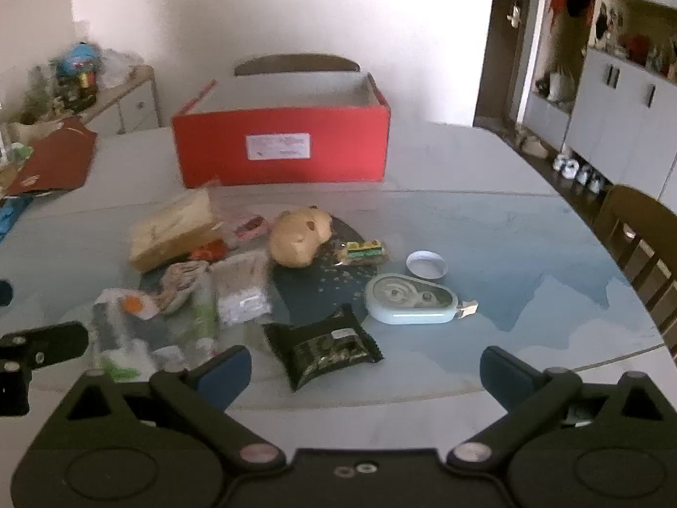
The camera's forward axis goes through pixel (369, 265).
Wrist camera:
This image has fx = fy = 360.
Locate the tan package in 3D relative to the camera. Output x, y, z in cm, where the axes are x right, y down, z forward.

(-19.7, -3.6, 33.1)

Give the 3D coordinates of the pale blue tape dispenser relative to the camera origin, in cm, with the axis convention x right, y down, z forward.

(3.9, 3.0, 31.1)

